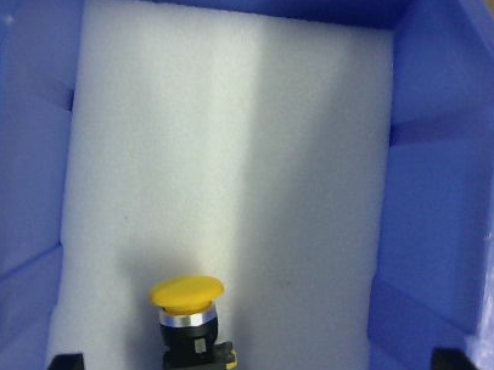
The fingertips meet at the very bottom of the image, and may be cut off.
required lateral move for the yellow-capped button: left
